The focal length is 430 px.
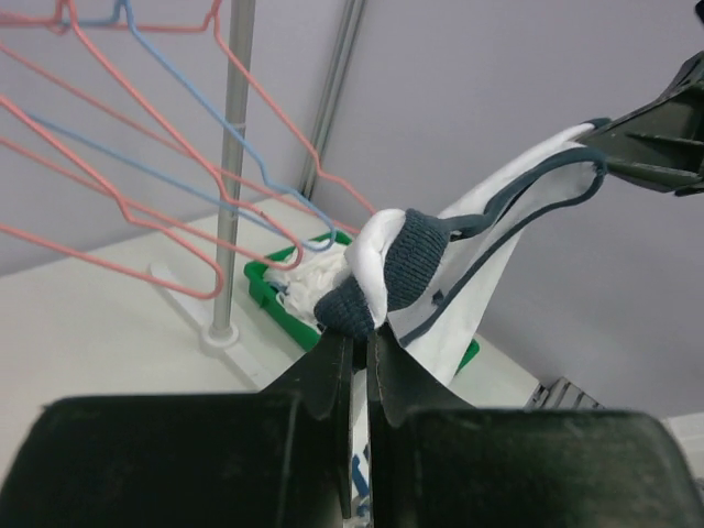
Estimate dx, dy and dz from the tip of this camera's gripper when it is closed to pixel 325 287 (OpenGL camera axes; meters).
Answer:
(-0.057, -0.020, -0.590)

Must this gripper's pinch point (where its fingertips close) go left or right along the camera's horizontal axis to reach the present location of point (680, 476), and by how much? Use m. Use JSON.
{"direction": "right", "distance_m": 0.022}

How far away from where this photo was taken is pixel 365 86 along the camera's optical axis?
2.978 ft

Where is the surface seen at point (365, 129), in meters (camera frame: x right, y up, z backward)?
(0.018, 0.298, -0.944)

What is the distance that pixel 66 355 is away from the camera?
584 mm

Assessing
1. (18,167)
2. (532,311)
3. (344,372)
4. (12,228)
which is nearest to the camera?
(344,372)

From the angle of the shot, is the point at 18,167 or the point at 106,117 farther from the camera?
the point at 106,117

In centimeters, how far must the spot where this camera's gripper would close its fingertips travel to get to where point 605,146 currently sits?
25.0

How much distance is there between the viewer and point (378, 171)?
37.79 inches

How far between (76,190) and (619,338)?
93.9 centimetres

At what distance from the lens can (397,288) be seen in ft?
0.423

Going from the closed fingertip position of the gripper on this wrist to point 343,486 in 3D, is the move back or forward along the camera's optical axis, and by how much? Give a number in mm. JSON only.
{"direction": "back", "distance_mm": 84}

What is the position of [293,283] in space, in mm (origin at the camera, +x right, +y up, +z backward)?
(-108, -31, -722)

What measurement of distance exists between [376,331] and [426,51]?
811mm

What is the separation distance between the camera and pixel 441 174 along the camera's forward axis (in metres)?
0.864

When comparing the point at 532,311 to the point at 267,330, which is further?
the point at 532,311

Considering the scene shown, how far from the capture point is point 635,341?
2.417 ft

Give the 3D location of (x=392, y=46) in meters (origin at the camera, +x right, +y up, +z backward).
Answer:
(0.068, 0.429, -0.841)

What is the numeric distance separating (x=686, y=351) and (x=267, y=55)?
88.0cm

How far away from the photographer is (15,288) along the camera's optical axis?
64.0 centimetres

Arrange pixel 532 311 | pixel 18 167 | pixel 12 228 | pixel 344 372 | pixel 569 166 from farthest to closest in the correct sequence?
1. pixel 532 311
2. pixel 12 228
3. pixel 18 167
4. pixel 569 166
5. pixel 344 372

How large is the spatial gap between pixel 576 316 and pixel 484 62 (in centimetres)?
48.5

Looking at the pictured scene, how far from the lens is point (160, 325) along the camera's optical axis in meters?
0.668

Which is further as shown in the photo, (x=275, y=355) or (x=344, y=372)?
(x=275, y=355)

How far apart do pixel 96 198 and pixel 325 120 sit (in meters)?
0.509

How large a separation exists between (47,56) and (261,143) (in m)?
0.416

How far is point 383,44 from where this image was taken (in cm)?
85.0
